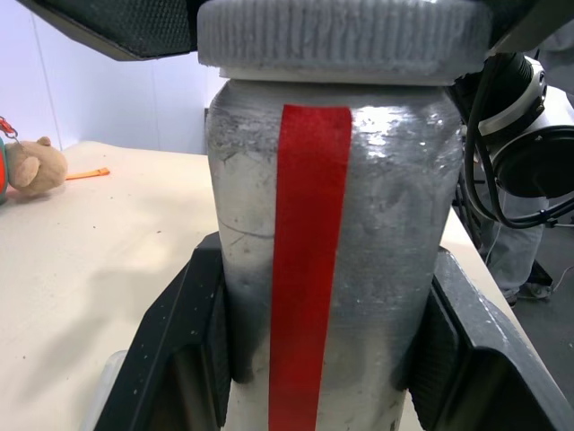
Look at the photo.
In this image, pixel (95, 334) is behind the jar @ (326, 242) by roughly 20.9 centimeters.
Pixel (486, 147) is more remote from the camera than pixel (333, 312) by 20.2 centimeters.
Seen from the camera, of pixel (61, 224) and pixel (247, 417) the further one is pixel (61, 224).
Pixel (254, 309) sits 6.5 centimeters from the camera.
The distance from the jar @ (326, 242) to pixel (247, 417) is 4.7 centimeters.
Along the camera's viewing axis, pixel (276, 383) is 6.8 centimeters out.
